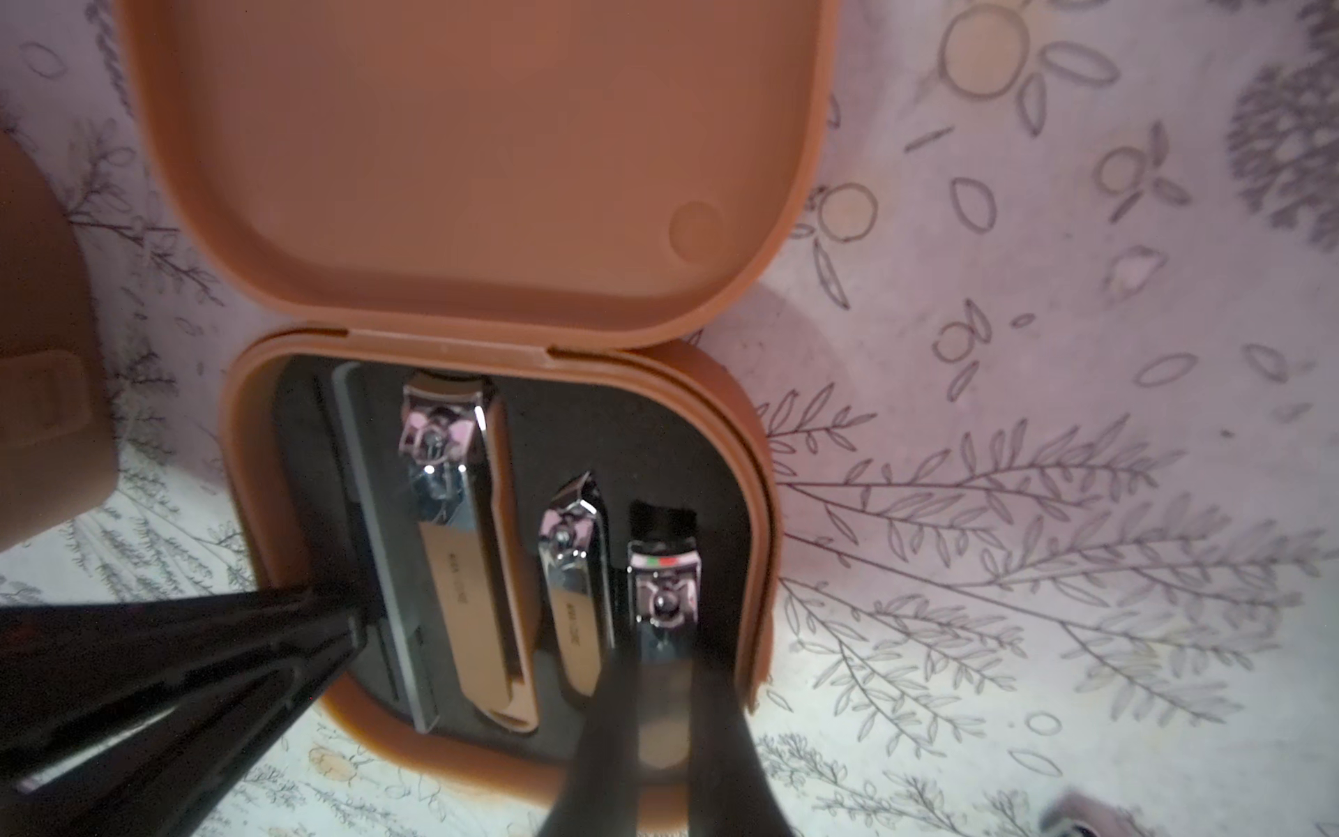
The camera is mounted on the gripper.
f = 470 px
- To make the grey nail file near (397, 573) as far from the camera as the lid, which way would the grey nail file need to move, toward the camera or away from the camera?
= toward the camera
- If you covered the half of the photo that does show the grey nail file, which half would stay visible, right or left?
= right
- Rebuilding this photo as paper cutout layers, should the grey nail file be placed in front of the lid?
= no
